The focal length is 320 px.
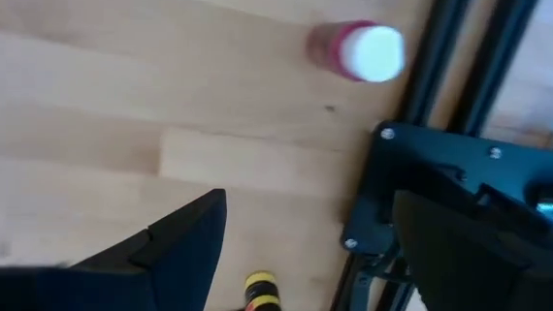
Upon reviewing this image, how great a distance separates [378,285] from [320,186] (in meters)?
0.131

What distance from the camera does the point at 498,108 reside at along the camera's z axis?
11.13 inches

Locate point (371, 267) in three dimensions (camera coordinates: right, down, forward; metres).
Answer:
(0.089, 0.105, 0.294)

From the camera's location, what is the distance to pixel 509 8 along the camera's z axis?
0.233 metres

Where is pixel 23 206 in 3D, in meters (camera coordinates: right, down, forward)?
(-0.206, 0.042, 0.261)

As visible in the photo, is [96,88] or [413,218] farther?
[96,88]

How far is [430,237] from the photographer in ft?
0.273

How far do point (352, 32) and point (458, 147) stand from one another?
0.163 meters

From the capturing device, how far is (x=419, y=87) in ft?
0.815

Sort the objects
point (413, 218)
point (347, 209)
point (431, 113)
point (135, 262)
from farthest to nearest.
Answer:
point (347, 209) → point (431, 113) → point (413, 218) → point (135, 262)

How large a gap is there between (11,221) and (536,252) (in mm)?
340

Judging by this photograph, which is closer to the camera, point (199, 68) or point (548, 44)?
point (199, 68)

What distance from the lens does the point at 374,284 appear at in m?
0.326

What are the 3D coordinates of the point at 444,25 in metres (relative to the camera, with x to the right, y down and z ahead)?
(0.127, -0.098, 0.232)

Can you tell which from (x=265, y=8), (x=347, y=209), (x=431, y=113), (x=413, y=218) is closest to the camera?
(x=413, y=218)

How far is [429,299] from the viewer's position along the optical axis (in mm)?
86

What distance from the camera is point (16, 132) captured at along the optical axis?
239 millimetres

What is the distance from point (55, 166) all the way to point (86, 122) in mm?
46

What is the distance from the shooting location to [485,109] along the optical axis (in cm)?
25.9

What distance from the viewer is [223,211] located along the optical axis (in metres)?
0.104

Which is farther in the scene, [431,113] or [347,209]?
[347,209]

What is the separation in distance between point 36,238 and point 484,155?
0.393 metres

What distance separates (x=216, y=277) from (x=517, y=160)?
30.1cm
